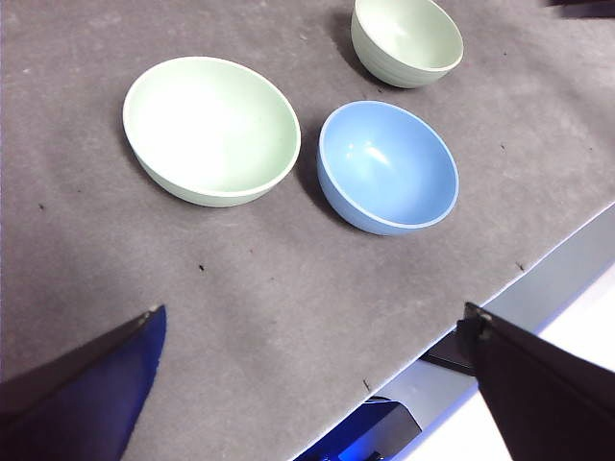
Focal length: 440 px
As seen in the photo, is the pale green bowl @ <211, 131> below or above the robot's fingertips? above
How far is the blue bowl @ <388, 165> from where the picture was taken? approx. 45.3 centimetres
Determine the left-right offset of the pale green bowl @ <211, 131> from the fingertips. left 9.4 centimetres
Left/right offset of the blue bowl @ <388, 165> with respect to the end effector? right 7.7 centimetres
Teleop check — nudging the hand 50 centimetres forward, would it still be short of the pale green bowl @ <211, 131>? nope
